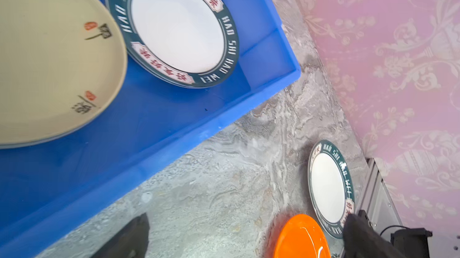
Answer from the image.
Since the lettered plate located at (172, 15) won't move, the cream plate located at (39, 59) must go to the right in the image to meet it.
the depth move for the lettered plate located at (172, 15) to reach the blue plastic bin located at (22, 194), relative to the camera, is closer
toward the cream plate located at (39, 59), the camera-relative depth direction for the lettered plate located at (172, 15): closer
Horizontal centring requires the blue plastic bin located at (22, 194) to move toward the right.
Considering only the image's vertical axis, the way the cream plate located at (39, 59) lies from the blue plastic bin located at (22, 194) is up.
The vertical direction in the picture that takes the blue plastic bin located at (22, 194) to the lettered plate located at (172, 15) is up.
